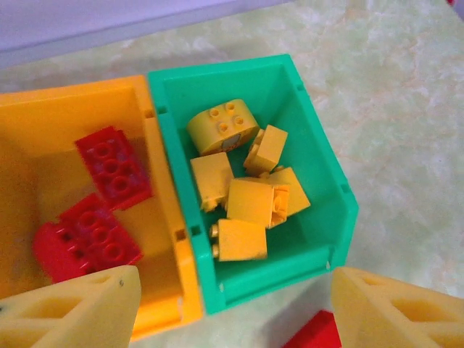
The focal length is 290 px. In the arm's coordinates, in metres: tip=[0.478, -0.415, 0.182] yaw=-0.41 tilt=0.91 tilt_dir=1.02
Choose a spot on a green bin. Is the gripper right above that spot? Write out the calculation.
Green bin: pixel (327, 167)
Where the gripper would land: (209, 275)
Error right in the picture ≈ 0.084 m
Error up in the picture ≈ 0.078 m
Picture right, in the arm's axes = (cos(yaw), sin(yaw)) = (cos(-0.41), sin(-0.41)) = (0.917, -0.399)
Picture up, in the arm's axes = (-sin(yaw), cos(yaw)) = (0.399, 0.917)
Move = error right × picture right + error up × picture up = 0.084 × (0.917, -0.399) + 0.078 × (0.399, 0.917) = (0.108, 0.038) m
New position = tip + move = (0.478, -0.415) + (0.108, 0.038) = (0.586, -0.377) m
Distance to move = √(0.108² + 0.038²) = 0.114 m
Lined up (within 0.02 m)? 0.114 ≥ 0.02, so no
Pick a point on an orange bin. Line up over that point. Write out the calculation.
Orange bin: pixel (72, 109)
Where the gripper would land: (209, 275)
Error right in the picture ≈ -0.105 m
Error up in the picture ≈ 0.112 m
Picture right, in the arm's axes = (cos(yaw), sin(yaw)) = (cos(-0.41), sin(-0.41)) = (0.917, -0.399)
Picture up, in the arm's axes = (-sin(yaw), cos(yaw)) = (0.399, 0.917)
Move = error right × picture right + error up × picture up = -0.105 × (0.917, -0.399) + 0.112 × (0.399, 0.917) = (-0.052, 0.145) m
New position = tip + move = (0.478, -0.415) + (-0.052, 0.145) = (0.426, -0.270) m
Distance to move = √((-0.052)² + 0.145²) = 0.154 m
Lined up before moving (within 0.02 m)? 0.154 ≥ 0.02, so no
